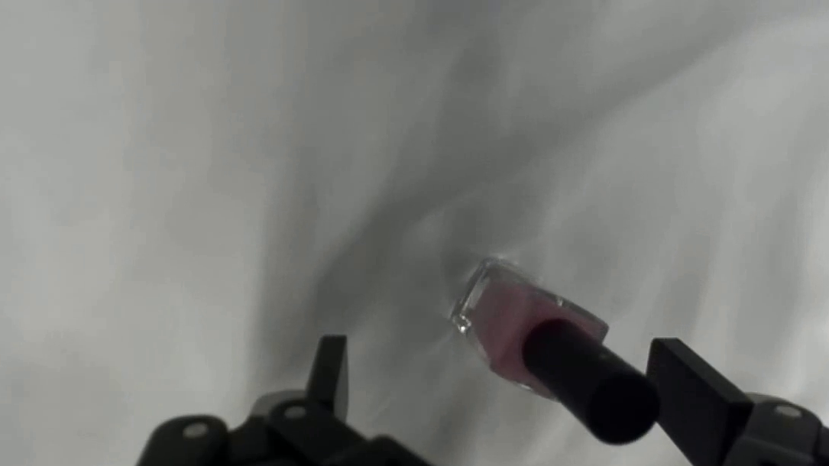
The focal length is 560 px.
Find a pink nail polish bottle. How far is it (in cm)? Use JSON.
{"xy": [505, 325], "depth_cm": 15.7}
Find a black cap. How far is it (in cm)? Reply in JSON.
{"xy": [589, 382], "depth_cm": 12.4}
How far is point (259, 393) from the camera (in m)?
0.191
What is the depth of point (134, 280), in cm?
17.6
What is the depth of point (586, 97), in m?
0.183
